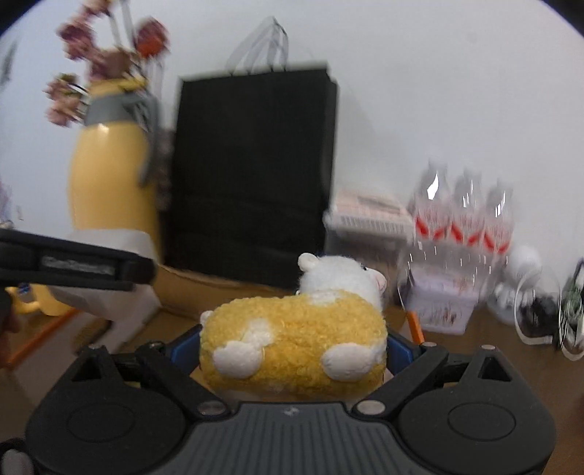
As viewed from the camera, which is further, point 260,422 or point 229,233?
point 229,233

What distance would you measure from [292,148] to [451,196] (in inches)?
10.31

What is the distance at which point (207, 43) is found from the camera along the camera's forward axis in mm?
383

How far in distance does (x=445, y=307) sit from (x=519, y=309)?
0.219 metres

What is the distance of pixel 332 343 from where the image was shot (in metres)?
0.089

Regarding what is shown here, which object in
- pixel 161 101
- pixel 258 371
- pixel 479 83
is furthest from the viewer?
pixel 161 101

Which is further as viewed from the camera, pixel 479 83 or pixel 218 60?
pixel 218 60

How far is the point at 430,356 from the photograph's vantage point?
3.10 inches

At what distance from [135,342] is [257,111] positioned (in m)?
0.330

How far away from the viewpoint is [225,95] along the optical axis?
0.330 metres

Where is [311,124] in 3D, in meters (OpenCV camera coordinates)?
(0.023, -0.170, 0.302)

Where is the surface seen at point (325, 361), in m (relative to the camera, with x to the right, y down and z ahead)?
(0.011, 0.033, 0.086)

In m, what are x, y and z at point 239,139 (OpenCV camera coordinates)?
(-0.074, -0.174, 0.348)

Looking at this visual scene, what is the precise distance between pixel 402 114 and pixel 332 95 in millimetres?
134

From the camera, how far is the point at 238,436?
0.150 ft

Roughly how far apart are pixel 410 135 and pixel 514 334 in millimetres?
370

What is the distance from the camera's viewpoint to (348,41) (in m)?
0.331

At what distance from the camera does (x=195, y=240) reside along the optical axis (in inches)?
16.72

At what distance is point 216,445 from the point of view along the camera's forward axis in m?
0.043

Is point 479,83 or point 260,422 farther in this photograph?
point 479,83

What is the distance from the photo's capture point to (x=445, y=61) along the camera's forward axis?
0.296 meters

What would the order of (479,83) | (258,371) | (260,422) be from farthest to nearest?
(479,83) → (258,371) → (260,422)

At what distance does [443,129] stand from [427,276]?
240 mm
